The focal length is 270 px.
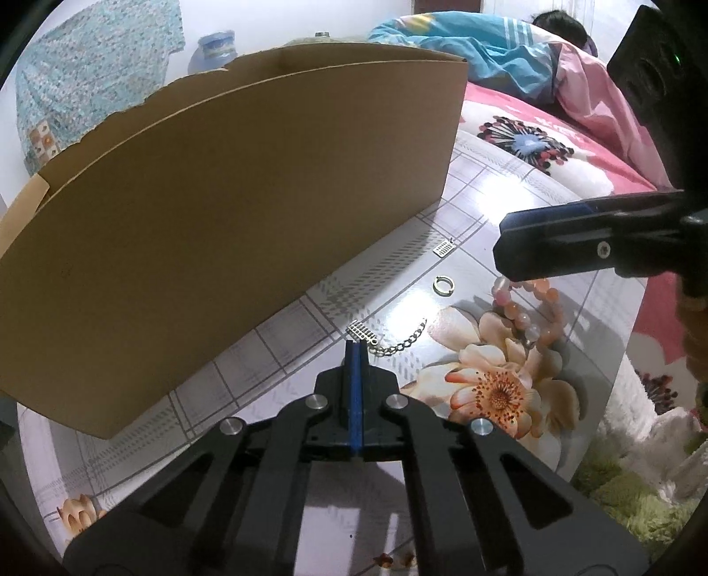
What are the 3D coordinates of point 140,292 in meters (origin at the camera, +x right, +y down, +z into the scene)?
(-0.073, 0.004, 0.071)

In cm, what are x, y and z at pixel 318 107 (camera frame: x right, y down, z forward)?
(-1.3, -5.8, 7.7)

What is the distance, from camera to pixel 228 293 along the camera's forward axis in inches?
4.14

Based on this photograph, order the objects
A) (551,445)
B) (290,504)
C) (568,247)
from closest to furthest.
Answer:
(290,504) → (568,247) → (551,445)

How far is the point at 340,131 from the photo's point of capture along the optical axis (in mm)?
92

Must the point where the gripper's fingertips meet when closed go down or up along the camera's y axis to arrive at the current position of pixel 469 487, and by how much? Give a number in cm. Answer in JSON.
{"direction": "down", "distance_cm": 1.9}

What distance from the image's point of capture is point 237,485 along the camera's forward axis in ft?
0.164

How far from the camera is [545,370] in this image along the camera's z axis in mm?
118

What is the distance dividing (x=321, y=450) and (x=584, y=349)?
0.164m

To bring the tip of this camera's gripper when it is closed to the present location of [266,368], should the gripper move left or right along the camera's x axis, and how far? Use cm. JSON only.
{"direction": "left", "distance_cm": 4.4}

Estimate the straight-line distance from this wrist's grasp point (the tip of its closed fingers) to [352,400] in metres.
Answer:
0.050

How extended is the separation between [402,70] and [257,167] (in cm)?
7.4

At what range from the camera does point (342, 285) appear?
0.502ft

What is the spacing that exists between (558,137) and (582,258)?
1.095 feet

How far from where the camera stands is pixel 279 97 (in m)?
0.065

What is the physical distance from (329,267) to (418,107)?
99mm

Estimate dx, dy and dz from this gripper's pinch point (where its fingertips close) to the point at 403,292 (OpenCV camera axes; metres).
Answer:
(0.027, -0.029, 0.020)

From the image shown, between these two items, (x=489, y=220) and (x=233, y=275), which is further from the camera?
(x=489, y=220)

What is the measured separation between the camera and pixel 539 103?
1.298ft

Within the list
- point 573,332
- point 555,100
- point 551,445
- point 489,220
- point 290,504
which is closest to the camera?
point 290,504

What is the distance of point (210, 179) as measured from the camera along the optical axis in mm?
68

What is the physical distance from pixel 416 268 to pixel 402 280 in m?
0.013

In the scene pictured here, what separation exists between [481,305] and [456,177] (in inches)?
4.94

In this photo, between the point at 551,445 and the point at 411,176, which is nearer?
the point at 551,445

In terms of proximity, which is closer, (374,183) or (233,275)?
(233,275)

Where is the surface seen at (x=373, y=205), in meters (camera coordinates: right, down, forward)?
(0.009, -0.041, 0.142)

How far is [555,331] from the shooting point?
131 millimetres
